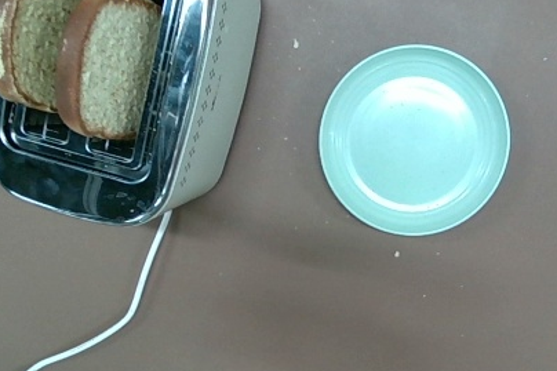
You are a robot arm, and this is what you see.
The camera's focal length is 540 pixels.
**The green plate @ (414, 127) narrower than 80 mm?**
No.

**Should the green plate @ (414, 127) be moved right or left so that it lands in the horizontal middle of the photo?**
Left.

